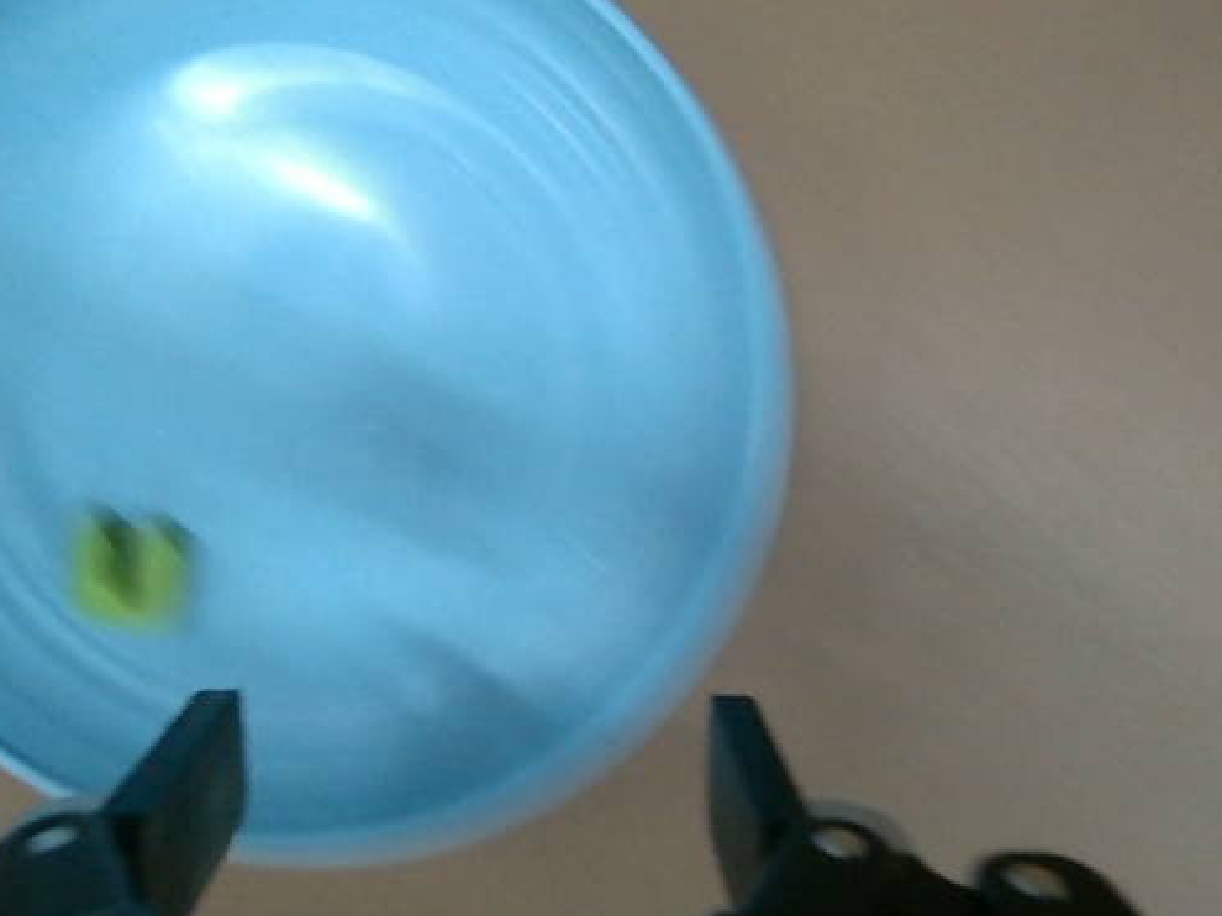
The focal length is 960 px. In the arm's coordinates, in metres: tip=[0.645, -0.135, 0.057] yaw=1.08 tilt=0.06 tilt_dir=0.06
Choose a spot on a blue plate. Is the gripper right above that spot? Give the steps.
Blue plate: pixel (243, 203)
Spot straight below the gripper: (480, 645)
Error right in the picture ≈ -0.048 m
Error up in the picture ≈ 0.099 m
Picture right, in the arm's axes = (cos(yaw), sin(yaw)) = (cos(1.08), sin(1.08)) = (0.471, 0.882)
Picture up, in the arm's axes = (-sin(yaw), cos(yaw)) = (-0.882, 0.471)
Move = error right · picture right + error up · picture up = -0.048 · (0.471, 0.882) + 0.099 · (-0.882, 0.471) = (-0.110, 0.004) m
Target = tip + move = (0.645, -0.135) + (-0.110, 0.004) = (0.535, -0.131) m
Length of the move = √((-0.110)² + 0.004²) = 0.110 m
Lined up (within 0.02 m)? 0.110 ≥ 0.02, so no
